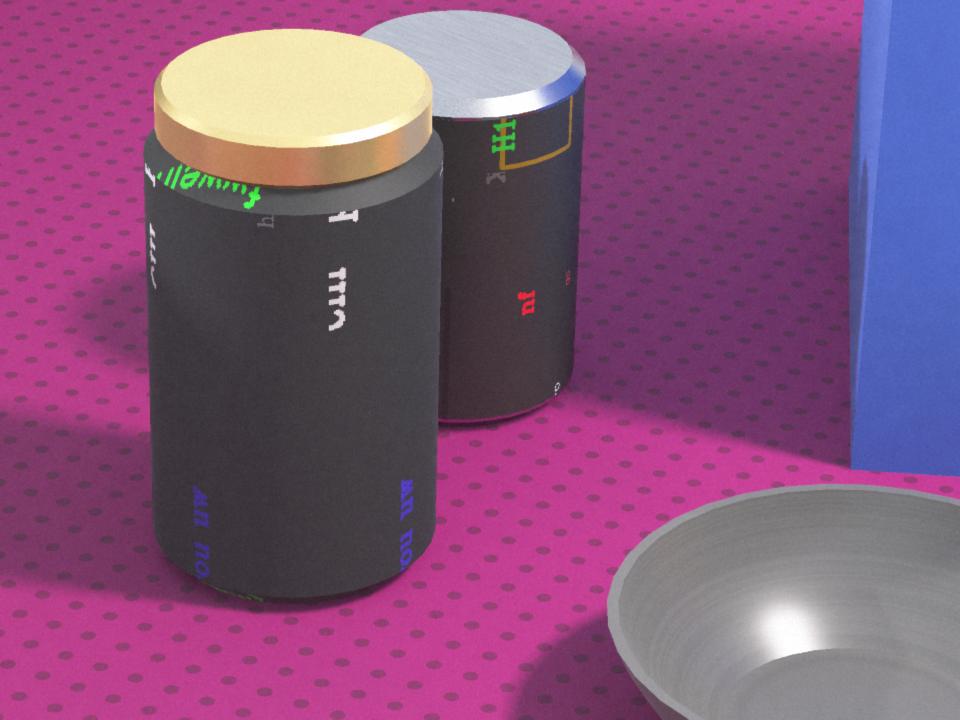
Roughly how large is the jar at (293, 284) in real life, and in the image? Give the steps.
True size ≈ 15.9 cm
Edge pixels: (293, 29), (293, 603)
Apparent size = 603 - 29 = 574 px
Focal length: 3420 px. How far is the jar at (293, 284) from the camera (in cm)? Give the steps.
Depth = focal length × true size / apparent size = 3420 × 15.9 / 574 = 94.7 cm
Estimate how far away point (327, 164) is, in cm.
89.1
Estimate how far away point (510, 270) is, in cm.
102.0
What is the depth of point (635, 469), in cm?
102.7
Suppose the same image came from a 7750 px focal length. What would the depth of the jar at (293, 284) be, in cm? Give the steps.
Depth = focal length × true size / apparent size = 7750 × 15.9 / 574 = 214.7 cm
